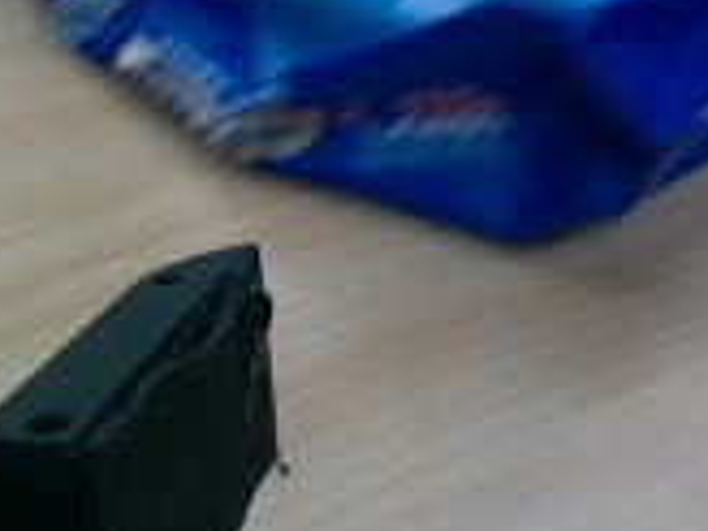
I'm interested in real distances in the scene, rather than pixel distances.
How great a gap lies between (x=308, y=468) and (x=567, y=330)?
0.05 metres

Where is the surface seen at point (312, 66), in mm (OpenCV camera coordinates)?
(-7, -39, 191)

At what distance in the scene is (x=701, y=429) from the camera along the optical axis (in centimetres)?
15.7

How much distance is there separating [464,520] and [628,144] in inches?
2.94

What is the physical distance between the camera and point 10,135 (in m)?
0.22

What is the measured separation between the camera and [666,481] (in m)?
0.15

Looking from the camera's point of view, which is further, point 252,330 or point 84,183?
point 84,183

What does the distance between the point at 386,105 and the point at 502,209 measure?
1.24 inches

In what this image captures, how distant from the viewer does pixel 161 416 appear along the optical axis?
8.0 cm

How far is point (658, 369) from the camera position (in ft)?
0.55

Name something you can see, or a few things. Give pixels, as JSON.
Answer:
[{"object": "blue packet", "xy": [446, 6]}]

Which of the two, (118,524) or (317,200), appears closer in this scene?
(118,524)

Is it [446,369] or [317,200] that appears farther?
[317,200]

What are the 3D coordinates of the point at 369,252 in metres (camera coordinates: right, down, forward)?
(0.004, -0.003, 0.191)

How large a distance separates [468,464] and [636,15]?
8.7 cm

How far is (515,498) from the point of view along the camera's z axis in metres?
0.15

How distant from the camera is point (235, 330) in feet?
0.30

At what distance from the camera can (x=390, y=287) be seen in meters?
0.18
